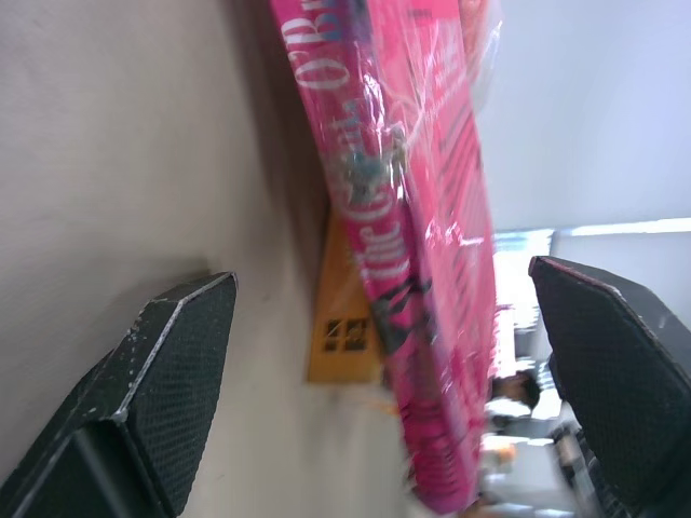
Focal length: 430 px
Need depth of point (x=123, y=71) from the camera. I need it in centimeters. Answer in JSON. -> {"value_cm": 8.0}
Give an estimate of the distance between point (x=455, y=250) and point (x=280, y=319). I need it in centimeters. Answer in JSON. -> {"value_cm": 6.0}
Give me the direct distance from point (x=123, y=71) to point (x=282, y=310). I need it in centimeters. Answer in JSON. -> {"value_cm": 8.1}
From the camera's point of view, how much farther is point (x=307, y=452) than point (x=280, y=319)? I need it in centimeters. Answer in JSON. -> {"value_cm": 2.3}
